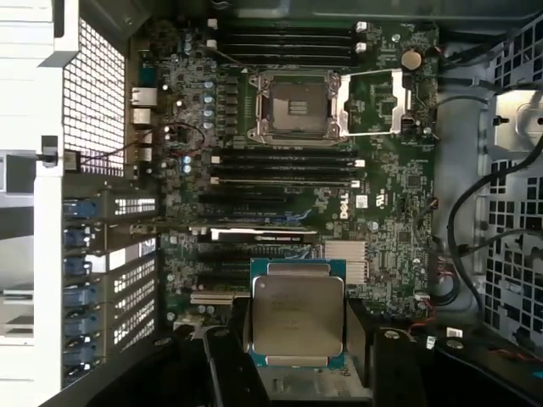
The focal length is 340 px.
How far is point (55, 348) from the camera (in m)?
0.202
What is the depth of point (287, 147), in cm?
34.6
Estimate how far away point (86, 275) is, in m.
0.238
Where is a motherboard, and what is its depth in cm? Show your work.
Location: (294, 153)
Opposite edges: (159, 172), (433, 163)
Apparent size = sqrt((433 - 159)^2 + (172 - 163)^2) = 274 px
True size ≈ 28.5 cm
Distance from the camera = focal length * true size / apparent size = 340 * 28.5 / 274 = 35.4 cm
